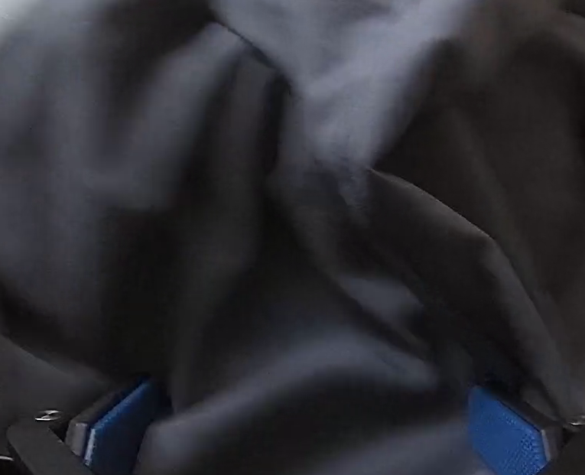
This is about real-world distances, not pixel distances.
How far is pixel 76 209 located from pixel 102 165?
15 millimetres

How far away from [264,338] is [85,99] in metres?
0.090

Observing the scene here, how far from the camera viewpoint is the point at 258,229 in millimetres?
160

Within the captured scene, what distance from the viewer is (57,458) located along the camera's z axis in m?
0.082

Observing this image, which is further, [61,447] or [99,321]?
[99,321]

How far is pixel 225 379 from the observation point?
5.57 inches

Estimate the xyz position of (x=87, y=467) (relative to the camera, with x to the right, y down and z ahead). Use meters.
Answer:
(-0.033, 0.037, 0.082)

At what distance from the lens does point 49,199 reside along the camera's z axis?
0.150 metres

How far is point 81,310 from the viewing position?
0.140 m

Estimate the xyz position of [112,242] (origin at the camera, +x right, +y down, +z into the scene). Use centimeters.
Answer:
(-4.8, 0.1, 14.6)

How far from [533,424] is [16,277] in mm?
131

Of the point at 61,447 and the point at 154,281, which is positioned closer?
the point at 61,447

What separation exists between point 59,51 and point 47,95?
0.016m

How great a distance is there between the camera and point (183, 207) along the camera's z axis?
0.158 meters

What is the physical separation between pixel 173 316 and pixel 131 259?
19mm

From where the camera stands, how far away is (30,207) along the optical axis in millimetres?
149

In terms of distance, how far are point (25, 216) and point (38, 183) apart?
0.011 m

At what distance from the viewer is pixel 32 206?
0.149 metres

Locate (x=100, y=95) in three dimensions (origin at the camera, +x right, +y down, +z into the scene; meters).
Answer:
(-0.059, -0.044, 0.164)

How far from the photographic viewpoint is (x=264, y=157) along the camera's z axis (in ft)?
0.557
